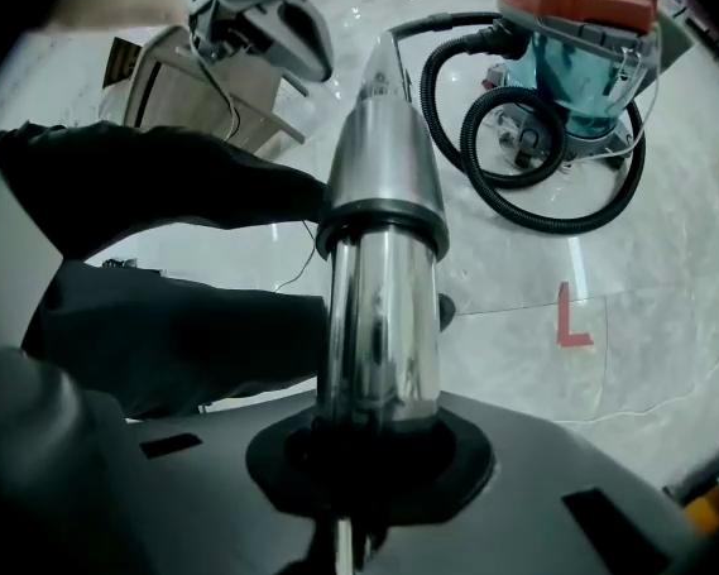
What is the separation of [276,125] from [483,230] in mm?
887

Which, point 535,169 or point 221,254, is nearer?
point 535,169

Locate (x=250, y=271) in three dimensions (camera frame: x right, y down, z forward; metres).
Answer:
(-0.548, -0.083, 0.902)

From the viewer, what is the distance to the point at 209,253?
4.122ft

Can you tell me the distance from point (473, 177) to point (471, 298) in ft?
0.909

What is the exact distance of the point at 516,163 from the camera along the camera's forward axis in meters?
0.344

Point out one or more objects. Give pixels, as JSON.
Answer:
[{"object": "wand", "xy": [378, 282]}]

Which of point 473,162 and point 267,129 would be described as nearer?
point 473,162

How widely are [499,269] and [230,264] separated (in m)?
1.279

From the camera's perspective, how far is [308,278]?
0.689m

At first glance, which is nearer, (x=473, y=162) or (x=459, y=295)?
(x=473, y=162)

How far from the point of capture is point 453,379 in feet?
1.408

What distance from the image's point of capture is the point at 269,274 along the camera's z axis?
2.672 ft

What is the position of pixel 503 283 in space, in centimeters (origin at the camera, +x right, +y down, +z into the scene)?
(33.5, -1.0, 37.9)

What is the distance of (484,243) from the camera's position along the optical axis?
1.323ft

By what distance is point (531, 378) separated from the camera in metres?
0.329

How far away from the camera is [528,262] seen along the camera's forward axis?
34.9 centimetres

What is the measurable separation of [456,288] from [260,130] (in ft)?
3.214
